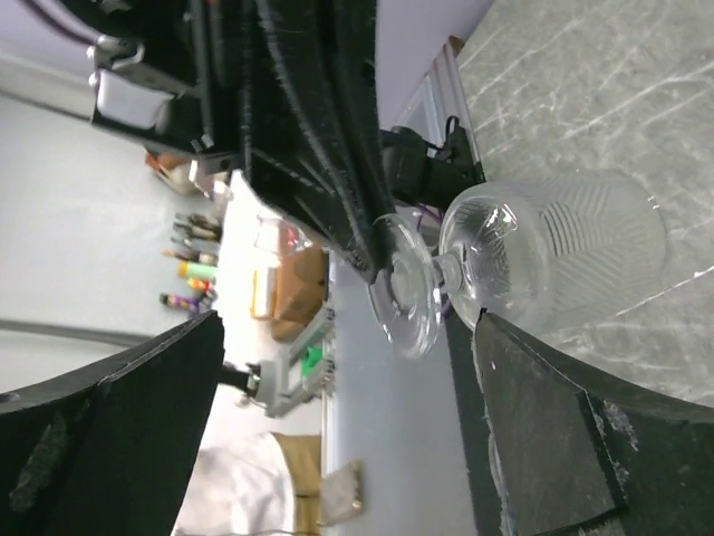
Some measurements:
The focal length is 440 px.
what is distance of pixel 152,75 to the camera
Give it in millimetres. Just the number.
260
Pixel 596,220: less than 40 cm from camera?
yes
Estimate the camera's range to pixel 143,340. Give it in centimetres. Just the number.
249.1
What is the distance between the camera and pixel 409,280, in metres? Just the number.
0.161
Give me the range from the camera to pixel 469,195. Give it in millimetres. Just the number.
190
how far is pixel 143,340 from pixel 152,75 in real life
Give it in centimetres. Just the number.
256.3
